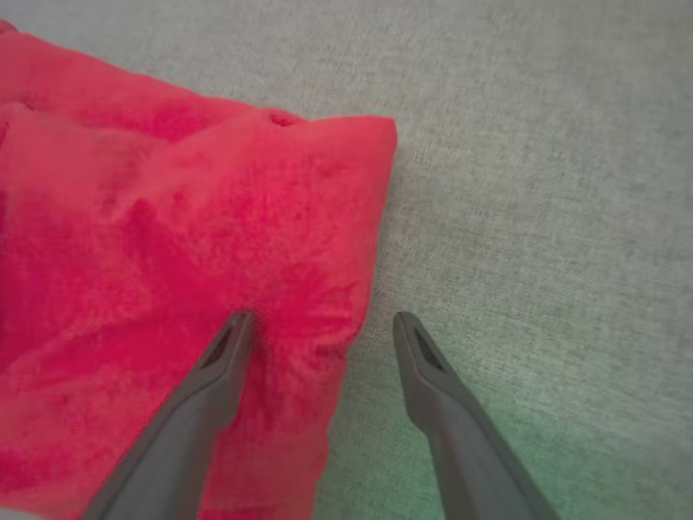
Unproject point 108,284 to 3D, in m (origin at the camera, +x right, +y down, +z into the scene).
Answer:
(-0.076, 0.008, 0.107)

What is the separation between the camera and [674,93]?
12.8 centimetres

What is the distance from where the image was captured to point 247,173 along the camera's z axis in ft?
0.350

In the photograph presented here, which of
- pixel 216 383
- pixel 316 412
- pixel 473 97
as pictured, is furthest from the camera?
pixel 473 97

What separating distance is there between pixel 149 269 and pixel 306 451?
0.238ft

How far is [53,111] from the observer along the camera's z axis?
0.134m

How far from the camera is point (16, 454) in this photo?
0.102 meters

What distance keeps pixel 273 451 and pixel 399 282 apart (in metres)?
0.062

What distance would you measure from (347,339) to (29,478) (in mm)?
111

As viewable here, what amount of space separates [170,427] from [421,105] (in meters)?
0.130

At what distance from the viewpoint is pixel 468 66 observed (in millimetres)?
140

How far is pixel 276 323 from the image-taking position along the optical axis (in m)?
0.104

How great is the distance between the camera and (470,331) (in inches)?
4.33

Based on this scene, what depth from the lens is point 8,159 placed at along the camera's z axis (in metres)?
0.110

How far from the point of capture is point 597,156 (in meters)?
0.122

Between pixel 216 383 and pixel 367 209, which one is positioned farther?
pixel 367 209

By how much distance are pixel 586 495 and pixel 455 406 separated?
0.188ft

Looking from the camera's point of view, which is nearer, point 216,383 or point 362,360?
point 216,383

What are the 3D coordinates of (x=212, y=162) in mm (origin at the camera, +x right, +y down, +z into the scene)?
(-43, -31, 111)

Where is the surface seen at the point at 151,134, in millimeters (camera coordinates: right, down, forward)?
(-74, -48, 129)

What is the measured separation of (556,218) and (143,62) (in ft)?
0.639

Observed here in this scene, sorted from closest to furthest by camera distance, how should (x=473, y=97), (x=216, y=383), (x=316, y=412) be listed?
(x=216, y=383) → (x=316, y=412) → (x=473, y=97)
